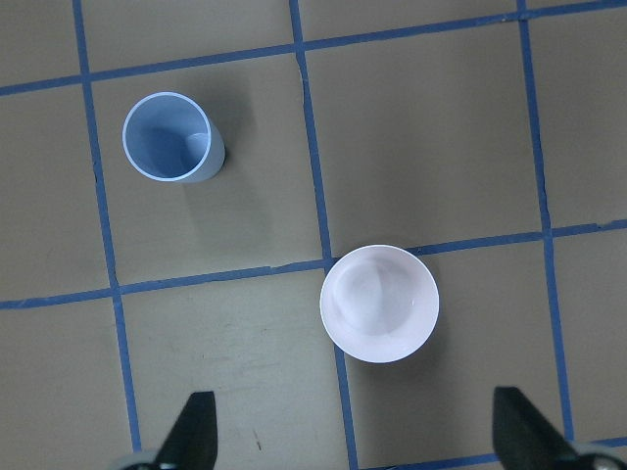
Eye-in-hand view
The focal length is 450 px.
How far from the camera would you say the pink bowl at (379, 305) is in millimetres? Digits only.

504

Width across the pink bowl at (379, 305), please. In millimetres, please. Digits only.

123

